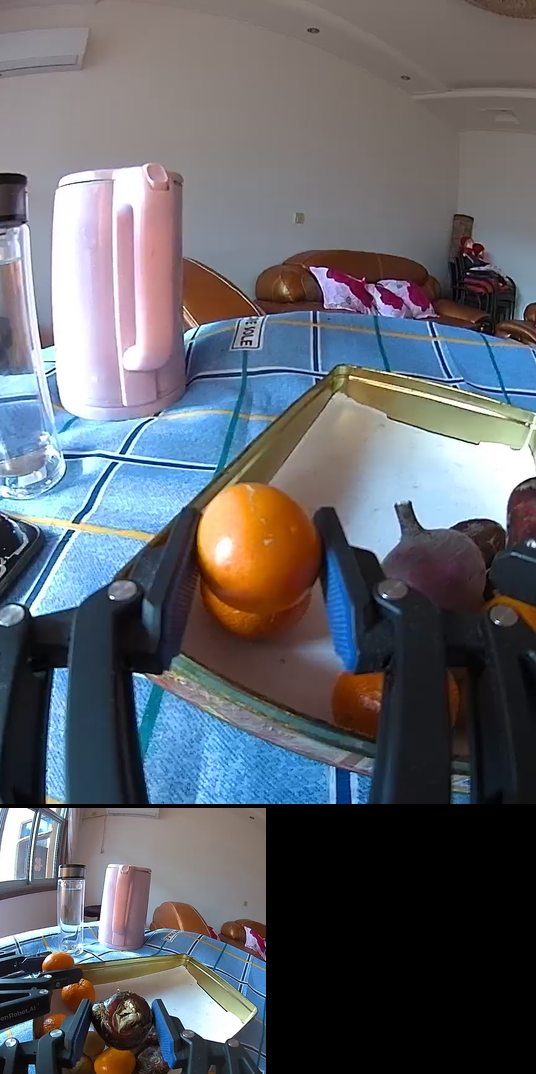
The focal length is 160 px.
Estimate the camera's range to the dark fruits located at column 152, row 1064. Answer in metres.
0.11 metres.
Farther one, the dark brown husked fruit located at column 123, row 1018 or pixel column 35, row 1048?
The dark brown husked fruit located at column 123, row 1018.
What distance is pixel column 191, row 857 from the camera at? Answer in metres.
2.13 metres.
